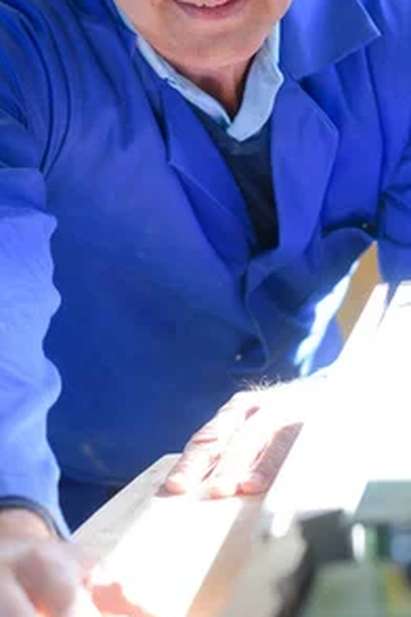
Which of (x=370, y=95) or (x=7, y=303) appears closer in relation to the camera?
(x=7, y=303)

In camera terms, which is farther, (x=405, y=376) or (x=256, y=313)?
(x=256, y=313)

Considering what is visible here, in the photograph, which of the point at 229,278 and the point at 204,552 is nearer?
the point at 204,552

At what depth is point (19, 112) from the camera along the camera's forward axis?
5.34 feet

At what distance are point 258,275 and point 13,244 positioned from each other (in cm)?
40

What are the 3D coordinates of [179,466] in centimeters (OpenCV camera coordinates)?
(-2, 13, 144)

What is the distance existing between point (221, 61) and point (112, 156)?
0.16 meters

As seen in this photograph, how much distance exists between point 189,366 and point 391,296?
1.18 ft

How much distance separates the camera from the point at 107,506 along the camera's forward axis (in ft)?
4.58

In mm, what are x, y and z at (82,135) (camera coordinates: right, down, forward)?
(-123, -173, 1706)

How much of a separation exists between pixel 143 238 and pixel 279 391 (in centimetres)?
30

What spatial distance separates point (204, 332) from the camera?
6.06 feet

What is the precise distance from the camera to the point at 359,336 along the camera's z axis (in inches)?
52.5

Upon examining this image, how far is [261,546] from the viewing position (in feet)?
3.07

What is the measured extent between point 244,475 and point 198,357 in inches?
18.6

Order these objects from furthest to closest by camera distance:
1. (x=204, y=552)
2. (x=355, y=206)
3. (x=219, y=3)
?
(x=355, y=206) > (x=219, y=3) > (x=204, y=552)

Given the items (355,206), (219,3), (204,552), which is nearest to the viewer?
(204,552)

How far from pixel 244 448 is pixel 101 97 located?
0.44m

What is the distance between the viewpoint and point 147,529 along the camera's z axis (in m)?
1.32

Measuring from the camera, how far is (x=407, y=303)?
4.51 ft

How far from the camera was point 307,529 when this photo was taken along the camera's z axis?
2.62 feet

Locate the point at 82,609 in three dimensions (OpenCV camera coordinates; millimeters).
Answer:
(-77, 189, 1087)

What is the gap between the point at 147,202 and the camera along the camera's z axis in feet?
5.75
